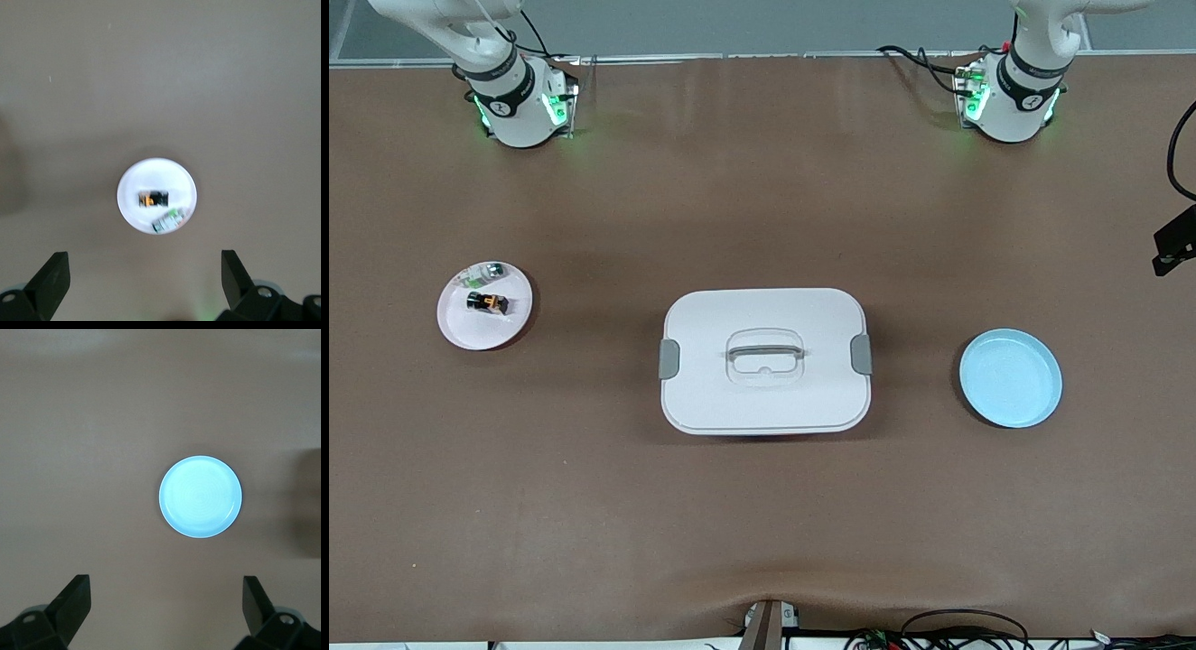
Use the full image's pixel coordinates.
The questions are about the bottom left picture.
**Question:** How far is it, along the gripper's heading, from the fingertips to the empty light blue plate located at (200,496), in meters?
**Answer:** About 0.434 meters.

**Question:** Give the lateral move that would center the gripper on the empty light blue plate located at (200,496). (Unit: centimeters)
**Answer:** Right 5.1 centimeters.

